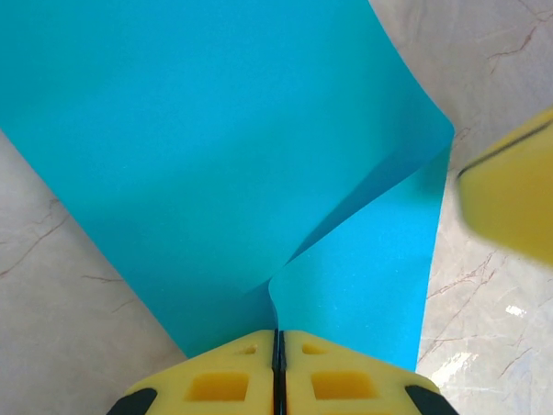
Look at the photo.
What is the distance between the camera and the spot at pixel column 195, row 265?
About 8.5 cm.
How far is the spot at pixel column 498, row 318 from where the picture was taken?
About 12.7 cm.
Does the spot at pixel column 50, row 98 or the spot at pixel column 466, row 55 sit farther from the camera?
The spot at pixel column 466, row 55.
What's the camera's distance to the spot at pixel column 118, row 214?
About 7.8 cm.
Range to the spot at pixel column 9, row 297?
About 7.2 cm.
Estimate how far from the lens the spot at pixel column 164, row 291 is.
About 8.2 cm.
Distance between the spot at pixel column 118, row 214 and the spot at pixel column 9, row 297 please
About 2.6 cm.
